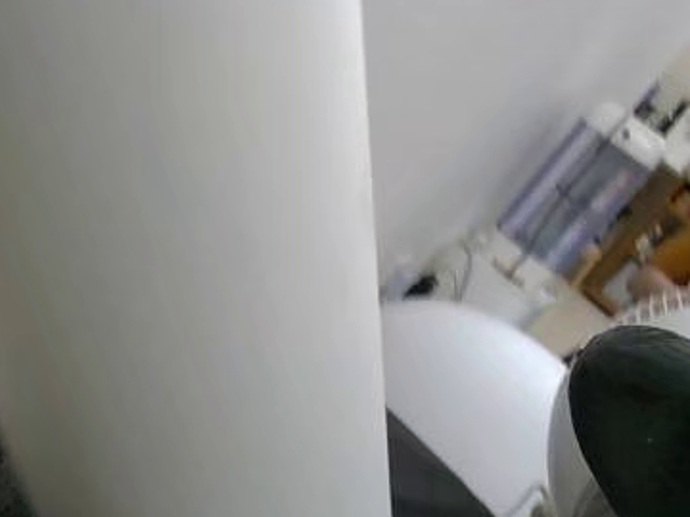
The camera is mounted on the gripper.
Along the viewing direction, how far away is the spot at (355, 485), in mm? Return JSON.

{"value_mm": 70}

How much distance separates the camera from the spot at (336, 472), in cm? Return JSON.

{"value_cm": 6.7}

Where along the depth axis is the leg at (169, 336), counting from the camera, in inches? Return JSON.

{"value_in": 2.2}

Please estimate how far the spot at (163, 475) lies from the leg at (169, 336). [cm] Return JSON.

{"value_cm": 1.2}

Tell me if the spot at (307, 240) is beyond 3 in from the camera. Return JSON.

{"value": false}

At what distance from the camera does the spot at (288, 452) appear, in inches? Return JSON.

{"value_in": 2.5}

